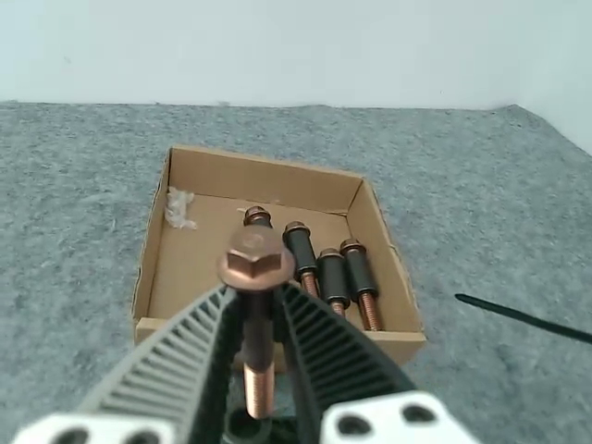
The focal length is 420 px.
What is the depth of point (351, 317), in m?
0.277
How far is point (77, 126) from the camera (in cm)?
37.0
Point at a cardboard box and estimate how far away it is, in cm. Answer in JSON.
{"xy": [336, 203], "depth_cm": 34.6}
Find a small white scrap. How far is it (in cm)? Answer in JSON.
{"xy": [178, 199], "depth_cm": 30.0}
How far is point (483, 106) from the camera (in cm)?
65.6
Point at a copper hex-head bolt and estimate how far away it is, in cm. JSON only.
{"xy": [364, 289], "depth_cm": 27.9}
